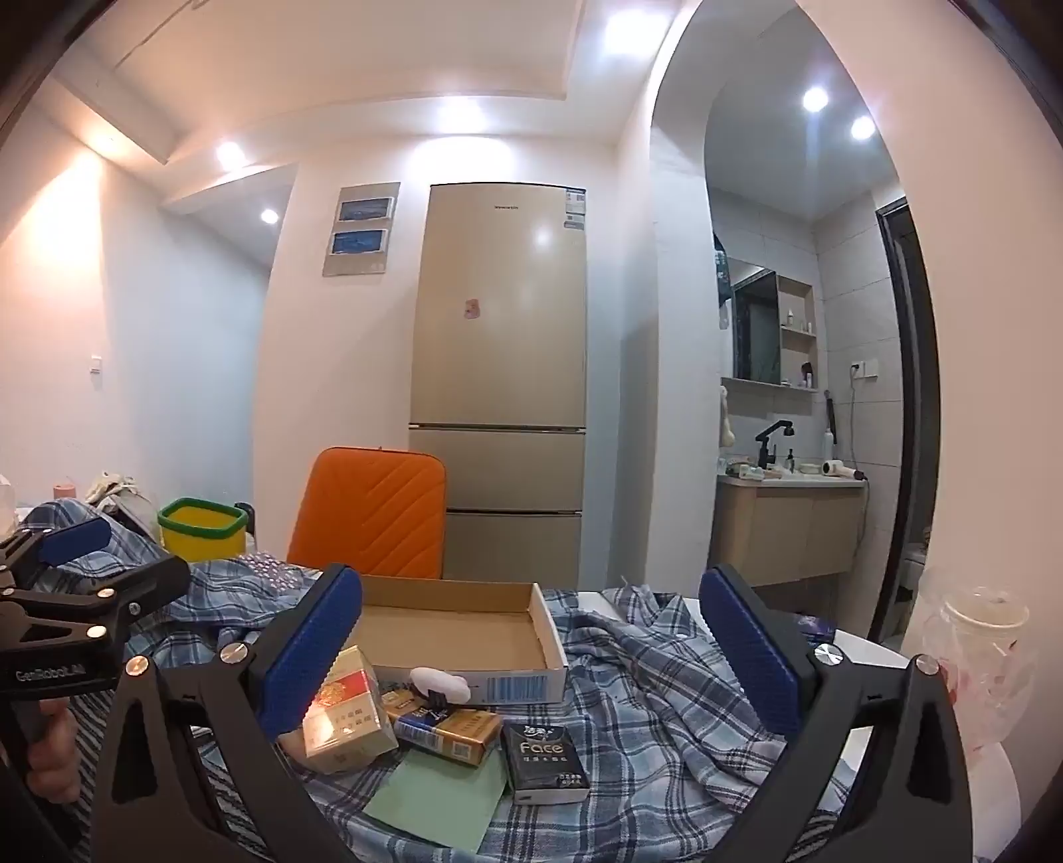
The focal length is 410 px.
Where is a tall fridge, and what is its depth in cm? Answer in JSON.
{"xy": [499, 330], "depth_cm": 116.4}
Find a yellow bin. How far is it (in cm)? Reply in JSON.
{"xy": [197, 528], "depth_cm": 39.7}
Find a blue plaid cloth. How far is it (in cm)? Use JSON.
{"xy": [673, 747], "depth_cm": 22.7}
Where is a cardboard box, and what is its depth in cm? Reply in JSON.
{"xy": [485, 633], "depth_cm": 41.5}
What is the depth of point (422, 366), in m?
1.155
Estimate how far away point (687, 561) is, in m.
1.307
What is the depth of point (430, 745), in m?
0.207
